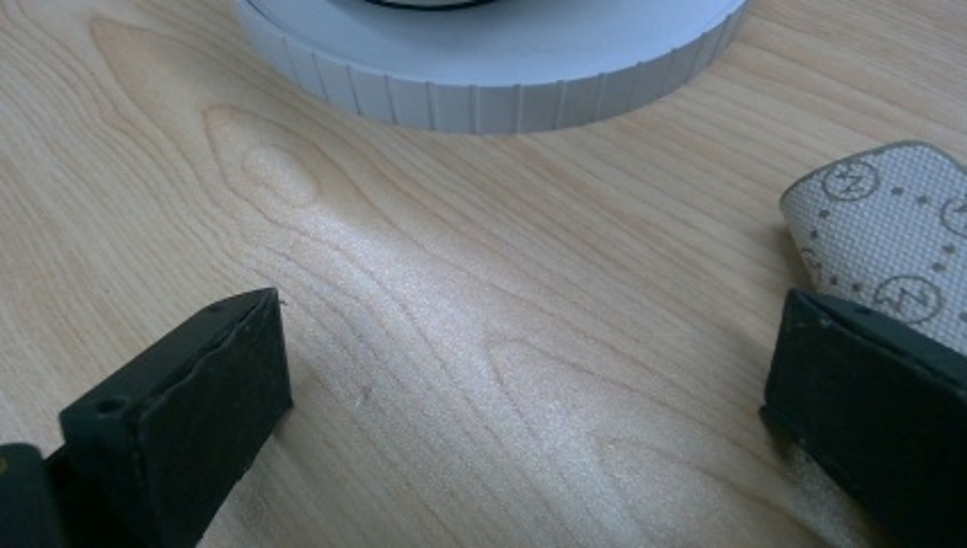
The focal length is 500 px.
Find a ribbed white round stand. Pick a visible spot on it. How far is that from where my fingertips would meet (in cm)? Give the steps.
Where the fingertips would meet: at (521, 302), depth ≈ 11.2 cm
Ribbed white round stand: at (509, 65), depth ≈ 11.8 cm
Ahead = object depth - fingertip depth = 11.8 - 11.2 = 0.6 cm
Right of the fingertips ≈ -0.2 cm
Down from the fingertips ≈ -5.6 cm
Straight-line distance = sqrt(ahead^2 + right^2 + down^2) = sqrt(0.6^2 + (-0.2)^2 + (-5.6)^2) = 5.6 cm
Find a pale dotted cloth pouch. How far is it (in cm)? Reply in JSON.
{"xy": [874, 211], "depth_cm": 8.9}
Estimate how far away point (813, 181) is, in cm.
9.7
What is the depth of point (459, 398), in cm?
9.6
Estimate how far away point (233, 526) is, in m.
0.086
